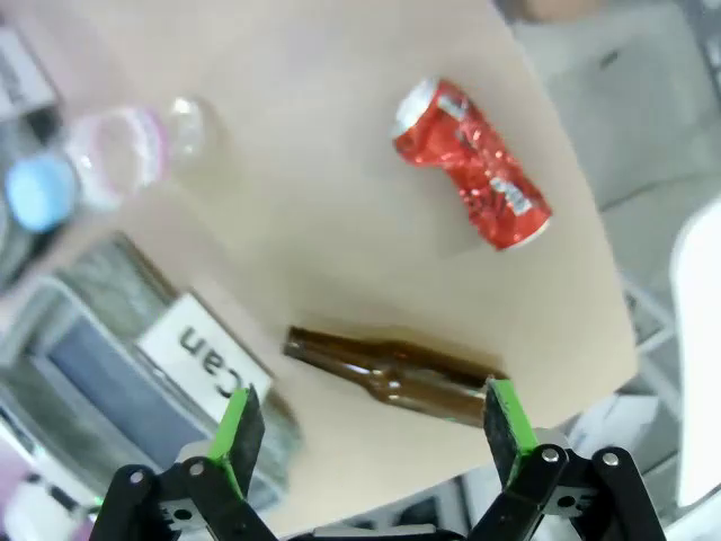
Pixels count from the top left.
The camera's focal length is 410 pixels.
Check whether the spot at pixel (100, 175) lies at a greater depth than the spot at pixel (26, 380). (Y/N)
N
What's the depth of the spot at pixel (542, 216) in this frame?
25.1cm
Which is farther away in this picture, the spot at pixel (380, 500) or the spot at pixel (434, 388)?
The spot at pixel (380, 500)
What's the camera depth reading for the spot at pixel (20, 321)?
26.1cm
